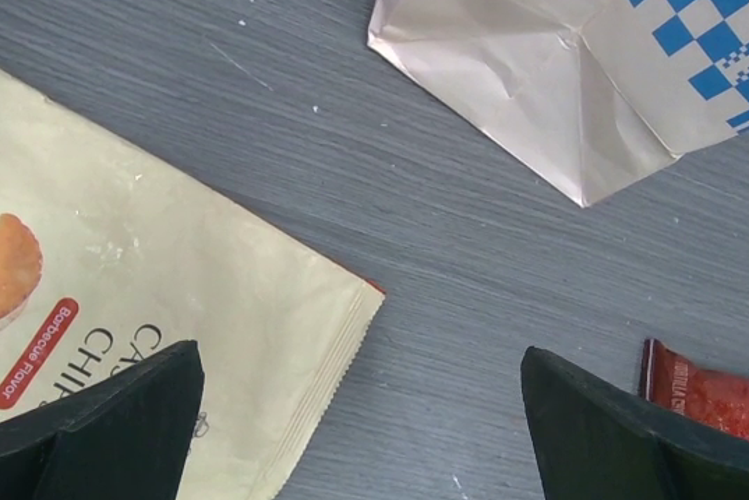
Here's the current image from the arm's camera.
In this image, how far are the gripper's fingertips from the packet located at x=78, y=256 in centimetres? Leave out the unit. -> 14.5
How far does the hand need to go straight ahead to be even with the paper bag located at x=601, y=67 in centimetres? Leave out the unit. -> 14.3
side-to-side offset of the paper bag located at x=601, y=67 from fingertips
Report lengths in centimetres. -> right: 10.3
